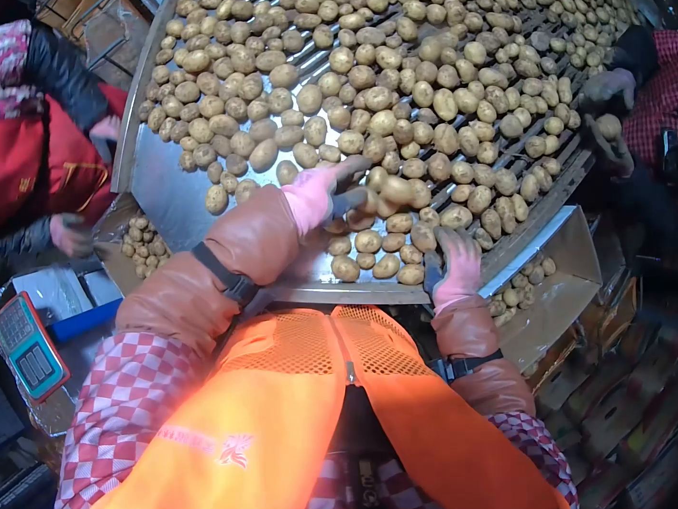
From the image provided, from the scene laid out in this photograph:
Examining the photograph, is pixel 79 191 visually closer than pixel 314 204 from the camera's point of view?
No

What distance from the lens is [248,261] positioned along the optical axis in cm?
33.2

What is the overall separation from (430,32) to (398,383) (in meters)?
0.646

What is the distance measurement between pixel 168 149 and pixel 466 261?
0.625 metres

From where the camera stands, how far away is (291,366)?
0.910 feet

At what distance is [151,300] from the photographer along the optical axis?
0.876 ft

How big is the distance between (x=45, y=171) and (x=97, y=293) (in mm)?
482

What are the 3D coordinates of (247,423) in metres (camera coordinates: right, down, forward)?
(-0.061, 0.123, 0.180)

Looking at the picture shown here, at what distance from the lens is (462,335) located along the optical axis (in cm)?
42.4

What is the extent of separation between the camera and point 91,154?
491mm

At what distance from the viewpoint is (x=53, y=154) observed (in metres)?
0.393

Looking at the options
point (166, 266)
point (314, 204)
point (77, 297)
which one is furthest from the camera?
point (77, 297)

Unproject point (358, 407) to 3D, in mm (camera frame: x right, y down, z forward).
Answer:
(19, 122, 213)

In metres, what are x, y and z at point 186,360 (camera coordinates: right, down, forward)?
(-0.149, 0.110, 0.253)

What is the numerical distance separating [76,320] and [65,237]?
0.312m

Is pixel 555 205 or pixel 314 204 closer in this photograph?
pixel 314 204

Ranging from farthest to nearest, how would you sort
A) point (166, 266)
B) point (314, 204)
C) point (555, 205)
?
1. point (555, 205)
2. point (314, 204)
3. point (166, 266)

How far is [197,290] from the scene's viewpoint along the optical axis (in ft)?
0.975

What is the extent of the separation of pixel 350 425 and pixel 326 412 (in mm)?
22

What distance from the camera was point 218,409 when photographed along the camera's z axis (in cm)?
18.9

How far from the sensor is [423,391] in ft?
0.798

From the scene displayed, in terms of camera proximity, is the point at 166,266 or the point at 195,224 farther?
the point at 195,224

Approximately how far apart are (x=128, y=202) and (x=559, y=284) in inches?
48.89
